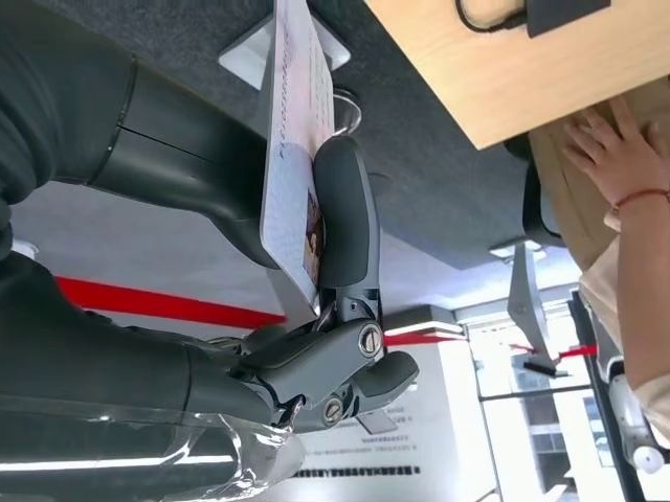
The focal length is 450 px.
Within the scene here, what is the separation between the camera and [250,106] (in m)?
1.756

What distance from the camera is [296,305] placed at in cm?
108.9

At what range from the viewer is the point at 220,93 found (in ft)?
5.506

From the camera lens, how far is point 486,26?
0.437 metres

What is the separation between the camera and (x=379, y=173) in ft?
7.563
